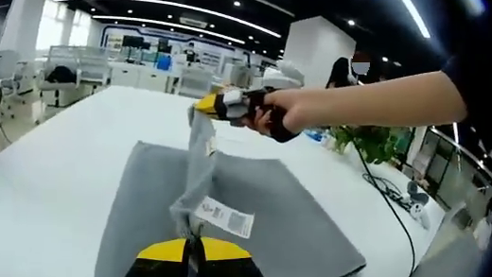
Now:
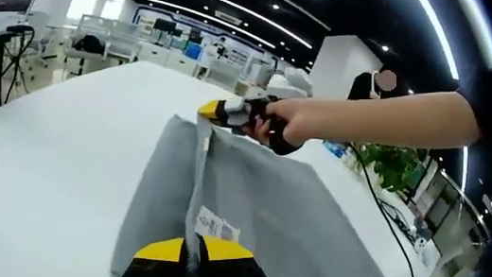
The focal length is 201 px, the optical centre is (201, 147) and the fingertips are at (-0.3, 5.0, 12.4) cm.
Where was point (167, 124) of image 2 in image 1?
[134, 151]
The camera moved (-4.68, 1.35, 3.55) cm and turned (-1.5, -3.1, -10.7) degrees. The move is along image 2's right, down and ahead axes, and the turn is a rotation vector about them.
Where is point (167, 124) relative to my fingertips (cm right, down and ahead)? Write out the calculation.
Match in image 1: (134, 151)
Lens distortion: too large to triangulate
Depth by eye: about 36.8 cm
Right of the camera = (x - centre x) * depth / focal length = (167 - 201) * 36.8 / 201 = -6.2 cm
Down from the camera = (y - centre y) * depth / focal length = (124 - 147) * 36.8 / 201 = -4.2 cm
Offset = (right, down, depth) - fingertips = (-6.2, -4.2, 36.8) - (-0.3, 5.0, 12.4) = (-5.9, -9.2, 24.4) cm
Is that point where the fingertips would close? no
